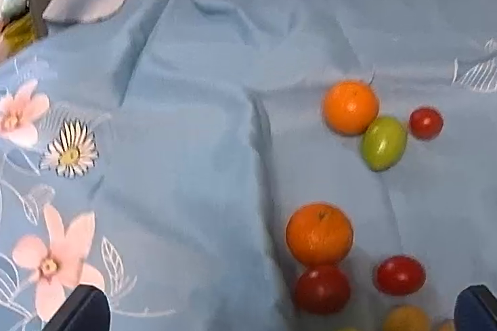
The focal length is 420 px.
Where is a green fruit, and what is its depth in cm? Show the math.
Position in the image: (385, 139)
Edges: (371, 169), (395, 119)
Size in pixels = √((395 - 371)² + (169 - 119)²) = 55 px
Real size ≈ 4.3 cm
Distance = focal length · real size / size in pixels = 420 · 4.3 / 55 = 32.8 cm
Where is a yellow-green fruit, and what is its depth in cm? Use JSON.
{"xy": [407, 322], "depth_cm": 21.3}
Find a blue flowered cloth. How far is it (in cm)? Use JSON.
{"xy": [144, 154], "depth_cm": 32.4}
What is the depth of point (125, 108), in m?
0.366
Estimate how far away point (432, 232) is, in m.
0.275
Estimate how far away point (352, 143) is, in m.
0.336
